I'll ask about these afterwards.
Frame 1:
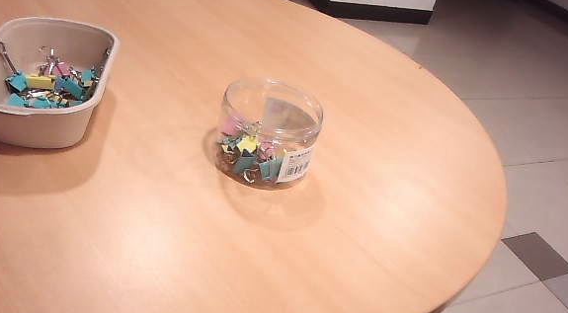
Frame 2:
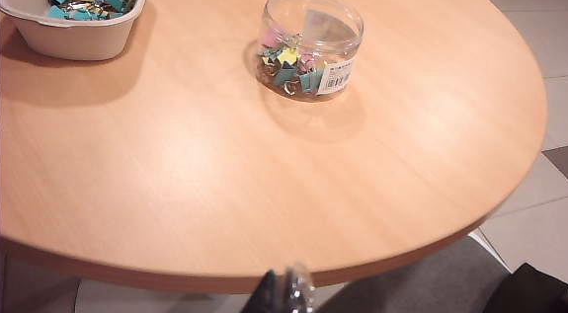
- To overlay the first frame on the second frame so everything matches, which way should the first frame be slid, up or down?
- Up.
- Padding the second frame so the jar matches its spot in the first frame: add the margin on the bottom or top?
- Top.
